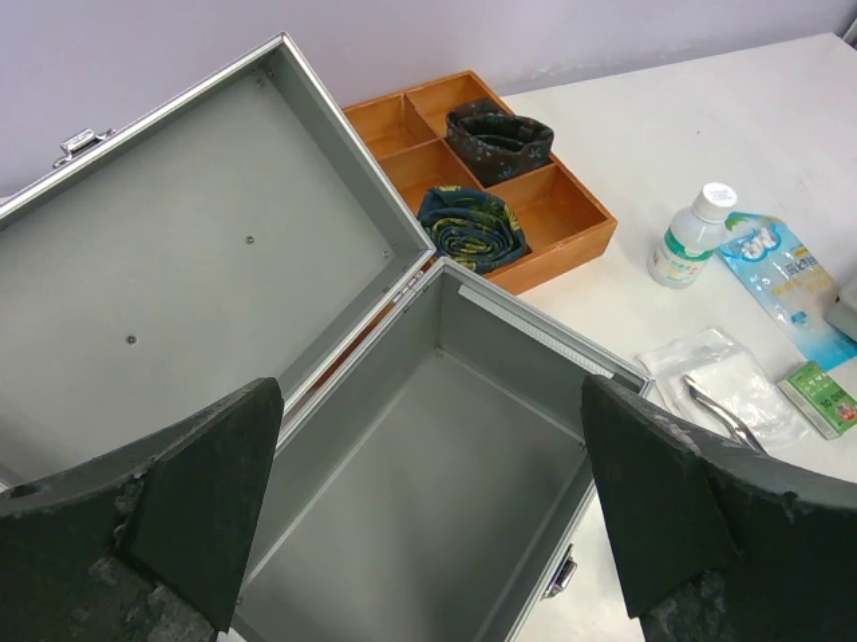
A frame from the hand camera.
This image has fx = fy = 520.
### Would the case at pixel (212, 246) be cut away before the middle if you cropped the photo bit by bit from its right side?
no

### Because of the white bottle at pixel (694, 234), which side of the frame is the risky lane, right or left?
right

